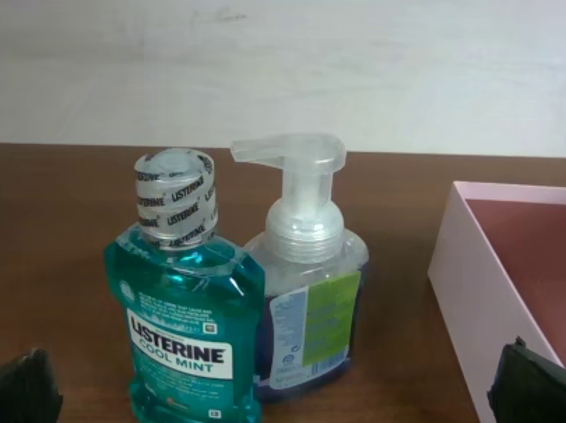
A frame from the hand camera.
[request] If the teal mouthwash bottle at 186,279 is towed to the left on screen, is it being pulled toward the pump soap bottle at 310,253?
[reply] no
[request] If this image were projected onto a thin screen and watched from in front of the screen, would the teal mouthwash bottle at 186,279 appear to the right or left of the pump soap bottle at 310,253?
[reply] left
